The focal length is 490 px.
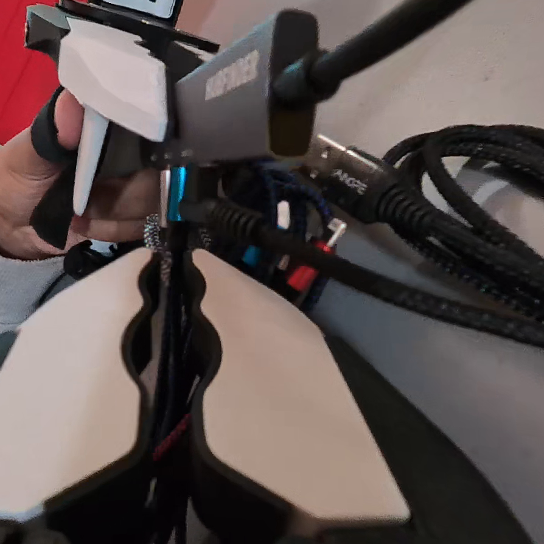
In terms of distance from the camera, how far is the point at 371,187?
0.133m

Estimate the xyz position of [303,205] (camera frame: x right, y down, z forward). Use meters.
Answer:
(0.007, -0.018, 0.142)

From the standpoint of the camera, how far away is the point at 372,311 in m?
0.154

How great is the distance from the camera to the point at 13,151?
0.692 ft

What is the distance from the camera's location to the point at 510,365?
0.125m

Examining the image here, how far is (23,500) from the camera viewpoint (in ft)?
0.195

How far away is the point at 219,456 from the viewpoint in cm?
7.2

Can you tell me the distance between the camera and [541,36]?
15.4 centimetres

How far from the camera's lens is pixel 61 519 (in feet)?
0.197

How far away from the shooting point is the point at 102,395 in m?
0.077
